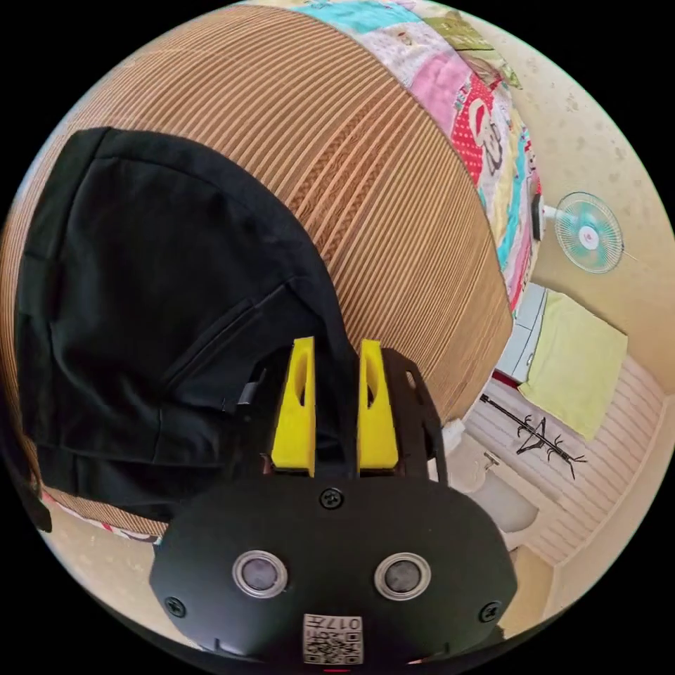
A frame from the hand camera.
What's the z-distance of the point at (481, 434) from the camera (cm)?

146.1

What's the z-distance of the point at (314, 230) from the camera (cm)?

14.9

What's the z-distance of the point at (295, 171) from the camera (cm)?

11.7

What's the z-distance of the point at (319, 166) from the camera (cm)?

12.4

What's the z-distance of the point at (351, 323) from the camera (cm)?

20.8

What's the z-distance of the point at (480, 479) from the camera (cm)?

128.2

